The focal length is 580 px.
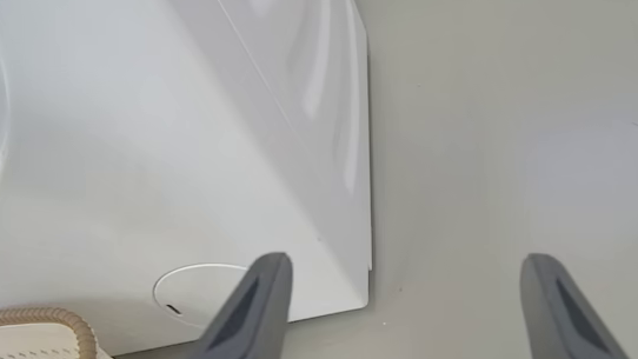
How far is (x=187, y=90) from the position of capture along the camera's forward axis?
1.083 ft

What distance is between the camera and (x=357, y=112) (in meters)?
0.606

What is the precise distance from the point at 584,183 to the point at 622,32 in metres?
0.216

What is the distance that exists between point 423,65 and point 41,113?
475mm

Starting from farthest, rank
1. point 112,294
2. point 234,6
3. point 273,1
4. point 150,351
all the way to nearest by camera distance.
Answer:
point 150,351 > point 112,294 > point 273,1 > point 234,6

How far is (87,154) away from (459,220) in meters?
0.330

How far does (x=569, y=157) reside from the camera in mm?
541

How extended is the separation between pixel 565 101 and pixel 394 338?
303mm

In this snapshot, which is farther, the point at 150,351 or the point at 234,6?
the point at 150,351

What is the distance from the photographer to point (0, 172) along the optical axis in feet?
1.262

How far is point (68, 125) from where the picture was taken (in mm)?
353

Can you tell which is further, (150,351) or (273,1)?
(150,351)

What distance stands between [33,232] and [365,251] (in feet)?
0.843

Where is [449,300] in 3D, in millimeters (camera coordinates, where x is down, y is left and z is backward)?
(105, -114, -500)

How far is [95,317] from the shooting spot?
1.702ft

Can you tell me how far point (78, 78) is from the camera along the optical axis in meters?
0.327

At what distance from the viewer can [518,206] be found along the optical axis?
0.531 m

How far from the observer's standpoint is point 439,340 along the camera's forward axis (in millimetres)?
481

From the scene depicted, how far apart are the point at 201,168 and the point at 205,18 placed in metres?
0.096

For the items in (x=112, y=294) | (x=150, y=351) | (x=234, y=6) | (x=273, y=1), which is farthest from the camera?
(x=150, y=351)

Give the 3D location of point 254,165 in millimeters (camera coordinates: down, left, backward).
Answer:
(-9, 39, -374)

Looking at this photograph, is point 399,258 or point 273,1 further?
point 399,258

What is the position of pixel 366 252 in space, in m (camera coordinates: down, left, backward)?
(0.064, -0.044, -0.520)
